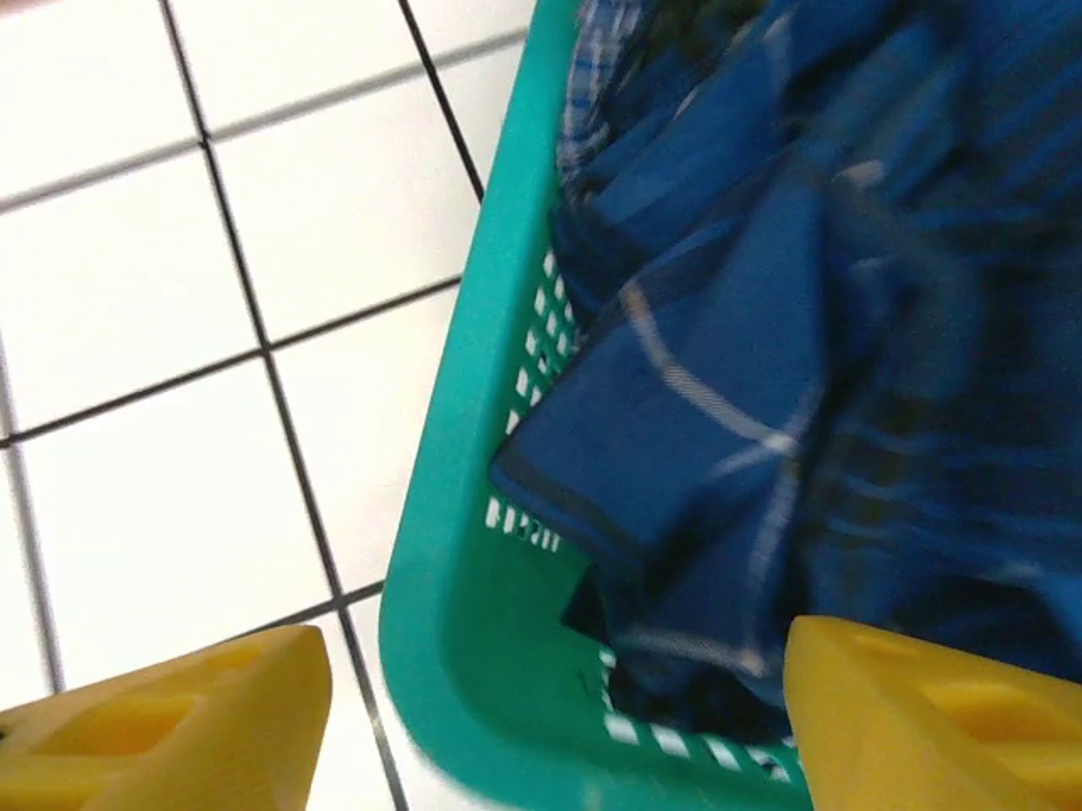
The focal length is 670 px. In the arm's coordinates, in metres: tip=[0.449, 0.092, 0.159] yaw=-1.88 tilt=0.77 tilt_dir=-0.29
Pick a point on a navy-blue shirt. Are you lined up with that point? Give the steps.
Navy-blue shirt: pixel (761, 389)
Where the gripper would land, going straight down: (565, 636)
Gap right in the picture ≈ 0.036 m
Gap up in the picture ≈ 0.042 m
Picture right, in the arm's axes = (cos(yaw), sin(yaw)) = (cos(-1.88), sin(-1.88)) = (-0.304, -0.953)
Picture up, in the arm's axes = (-sin(yaw), cos(yaw)) = (0.953, -0.304)
Move = gap right * picture right + gap up * picture up = 0.036 * (-0.304, -0.953) + 0.042 * (0.953, -0.304) = (0.029, -0.047) m
New position = tip + move = (0.449, 0.092) + (0.029, -0.047) = (0.478, 0.045) m
Distance to move = sqrt(0.029^2 + (-0.047)^2) = 0.055 m
Lined up (within 0.02 m)? 0.055 >= 0.02, so no
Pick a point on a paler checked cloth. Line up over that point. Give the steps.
Paler checked cloth: pixel (592, 85)
Where the gripper would land, going straight down: (565, 636)
Gap right in the picture ≈ 0.010 m
Gap up in the picture ≈ 0.116 m
Picture right, in the arm's axes = (cos(yaw), sin(yaw)) = (cos(-1.88), sin(-1.88)) = (-0.304, -0.953)
Picture up, in the arm's axes = (-sin(yaw), cos(yaw)) = (0.953, -0.304)
Move = gap right * picture right + gap up * picture up = 0.010 * (-0.304, -0.953) + 0.116 * (0.953, -0.304) = (0.108, -0.045) m
New position = tip + move = (0.449, 0.092) + (0.108, -0.045) = (0.557, 0.047) m
Distance to move = sqrt(0.108^2 + (-0.045)^2) = 0.117 m
Lined up before moving (within 0.02 m)? 0.117 >= 0.02, so no
